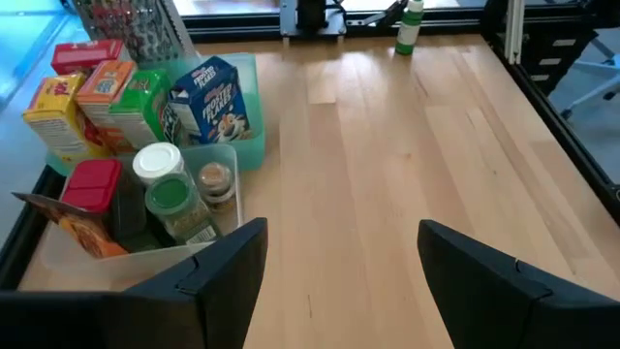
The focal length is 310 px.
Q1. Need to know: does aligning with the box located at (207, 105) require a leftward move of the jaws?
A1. yes

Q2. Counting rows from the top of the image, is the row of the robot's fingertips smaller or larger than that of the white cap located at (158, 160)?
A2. larger

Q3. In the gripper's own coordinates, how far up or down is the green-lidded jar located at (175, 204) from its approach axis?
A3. down 61mm

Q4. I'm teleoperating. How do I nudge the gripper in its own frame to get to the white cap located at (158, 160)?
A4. left 161mm, down 32mm, forward 193mm

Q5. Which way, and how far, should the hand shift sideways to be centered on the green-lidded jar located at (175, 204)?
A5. left 132mm

